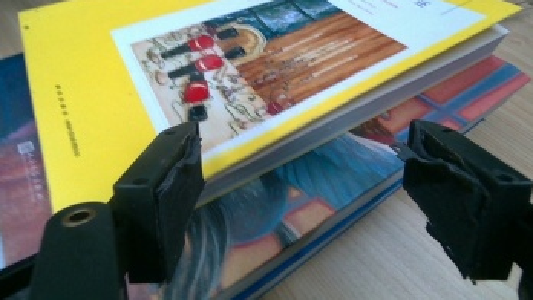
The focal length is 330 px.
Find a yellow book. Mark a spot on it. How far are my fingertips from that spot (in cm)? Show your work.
Where the fingertips would meet: pixel (301, 137), depth ≈ 11.2 cm
Yellow book: pixel (242, 45), depth ≈ 16.8 cm
Ahead = object depth - fingertip depth = 16.8 - 11.2 = 5.6 cm
Right of the fingertips ≈ -2.5 cm
Down from the fingertips ≈ -4.3 cm
Total distance = √(ahead² + right² + down²) = √(5.6² + (-2.5)² + (-4.3)²) = 7.5 cm
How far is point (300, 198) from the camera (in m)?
0.13
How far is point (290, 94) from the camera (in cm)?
14.1
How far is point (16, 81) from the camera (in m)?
0.17
